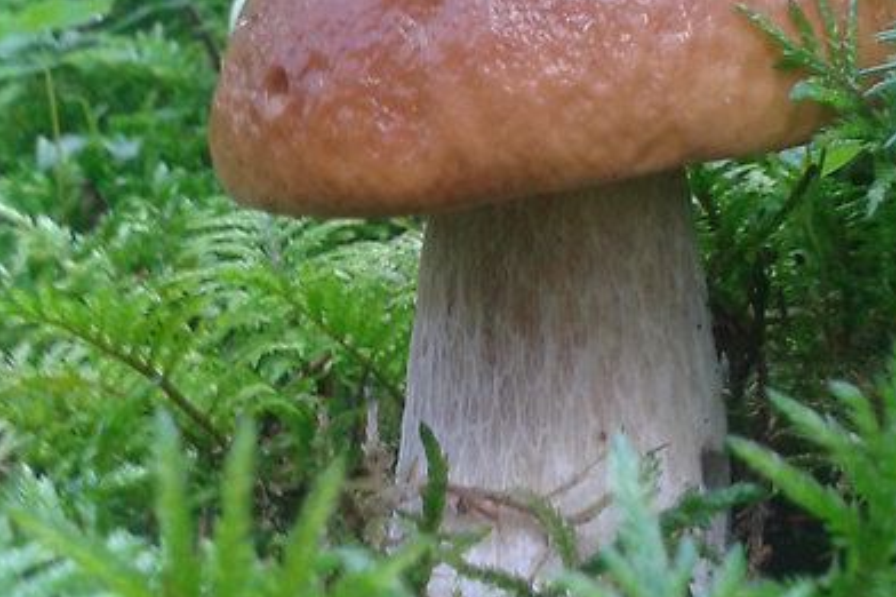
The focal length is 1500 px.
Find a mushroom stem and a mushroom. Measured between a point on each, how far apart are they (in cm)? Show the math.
Mushroom stem: at (558, 362), depth ≈ 21.8 cm
Mushroom: at (547, 131), depth ≈ 17.7 cm
Offset across the image ≈ 3.4 cm
Depth offset = 21.8 - 17.7 = 4.1 cm
Total distance = √(offset across the image² + depth offset²) = √(3.4² + 4.1²) = 5.3 cm
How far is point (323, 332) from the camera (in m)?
0.24
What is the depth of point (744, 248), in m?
0.24
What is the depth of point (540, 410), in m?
0.22
